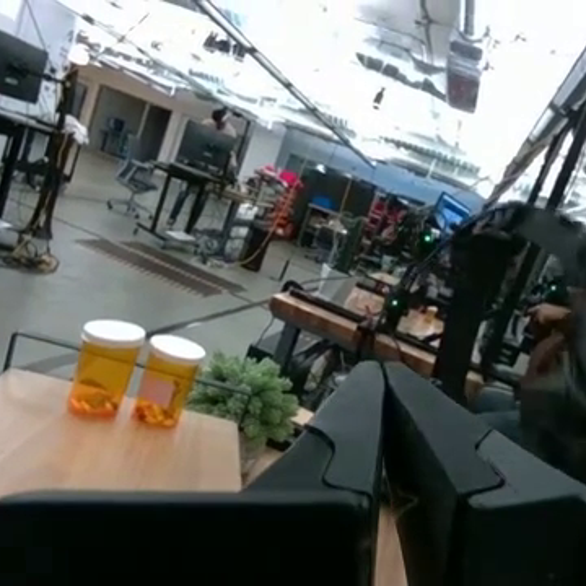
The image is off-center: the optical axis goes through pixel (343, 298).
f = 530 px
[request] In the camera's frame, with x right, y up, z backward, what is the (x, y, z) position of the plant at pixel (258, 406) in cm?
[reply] (-10.1, -13.1, -63.9)
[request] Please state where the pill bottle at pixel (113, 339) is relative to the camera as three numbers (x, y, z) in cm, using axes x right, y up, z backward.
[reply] (-17.3, -3.2, -39.9)
